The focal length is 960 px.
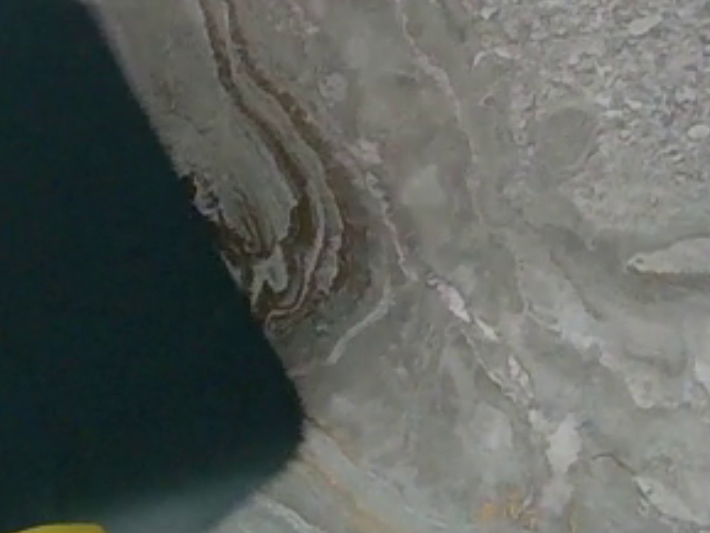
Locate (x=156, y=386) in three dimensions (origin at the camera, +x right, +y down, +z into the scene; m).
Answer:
(-0.032, 0.019, 0.166)

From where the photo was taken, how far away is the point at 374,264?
0.601 feet

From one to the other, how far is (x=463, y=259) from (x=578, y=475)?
0.140ft

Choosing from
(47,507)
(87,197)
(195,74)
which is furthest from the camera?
(195,74)

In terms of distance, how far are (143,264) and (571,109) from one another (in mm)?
82

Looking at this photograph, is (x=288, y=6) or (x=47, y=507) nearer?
(x=47, y=507)

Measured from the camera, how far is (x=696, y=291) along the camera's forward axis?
0.148 m

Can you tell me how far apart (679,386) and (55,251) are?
0.104 metres

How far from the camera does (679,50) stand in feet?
0.489

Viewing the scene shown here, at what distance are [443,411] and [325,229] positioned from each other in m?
0.042

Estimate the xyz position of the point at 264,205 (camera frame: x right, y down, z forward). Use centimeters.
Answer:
(-1.8, -1.3, 19.9)

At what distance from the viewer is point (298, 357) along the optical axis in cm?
19.3

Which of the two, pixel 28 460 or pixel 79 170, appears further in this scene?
pixel 79 170

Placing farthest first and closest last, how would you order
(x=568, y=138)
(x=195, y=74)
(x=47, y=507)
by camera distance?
(x=195, y=74), (x=568, y=138), (x=47, y=507)

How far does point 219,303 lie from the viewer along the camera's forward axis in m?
0.194

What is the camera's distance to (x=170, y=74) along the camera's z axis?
213mm

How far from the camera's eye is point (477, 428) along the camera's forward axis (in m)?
0.171

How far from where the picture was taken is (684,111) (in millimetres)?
149

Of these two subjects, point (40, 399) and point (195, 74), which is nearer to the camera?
point (40, 399)

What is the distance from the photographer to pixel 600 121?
157mm

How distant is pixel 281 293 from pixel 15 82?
6.3 centimetres

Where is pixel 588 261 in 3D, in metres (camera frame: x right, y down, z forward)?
(0.039, -0.001, 0.159)

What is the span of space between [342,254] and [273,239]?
1.7cm
